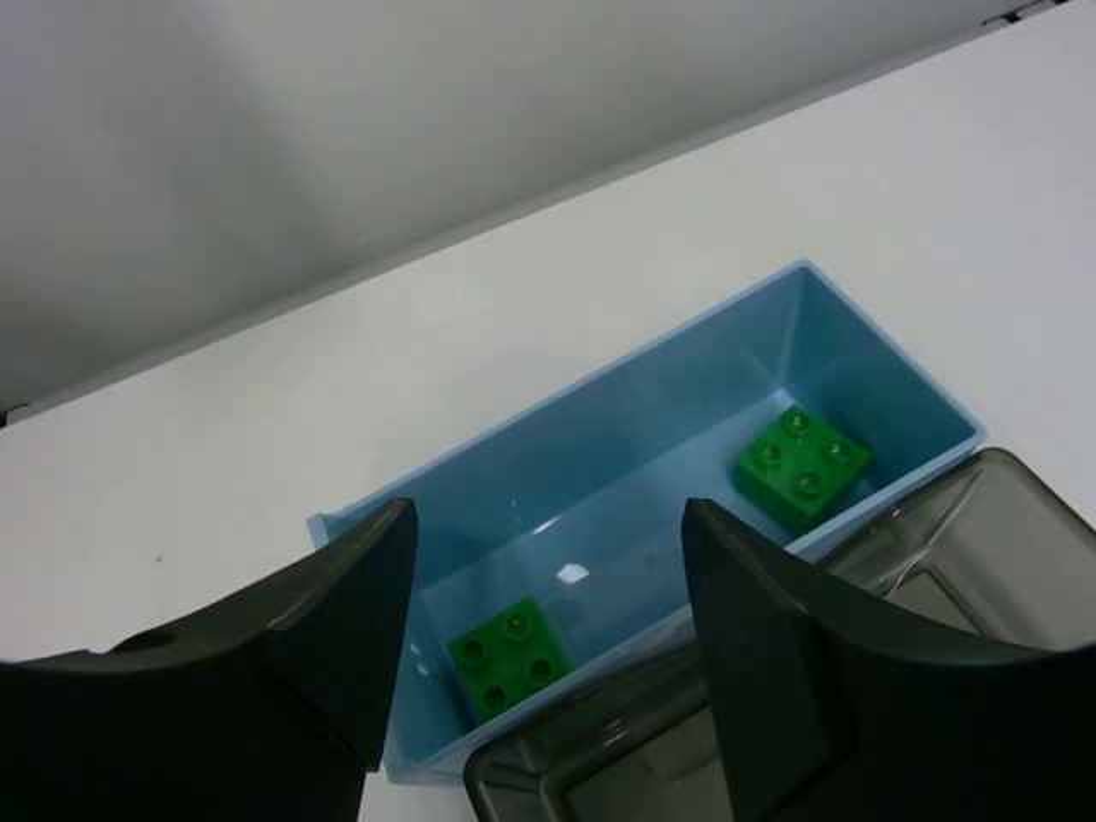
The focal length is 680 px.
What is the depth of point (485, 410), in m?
0.284
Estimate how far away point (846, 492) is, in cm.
22.1
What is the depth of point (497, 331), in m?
0.305
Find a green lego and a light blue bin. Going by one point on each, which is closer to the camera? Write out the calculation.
Green lego: at (800, 463), depth ≈ 22.2 cm
Light blue bin: at (557, 509), depth ≈ 24.7 cm
Comparison: 22.2 < 24.7
Closer: green lego
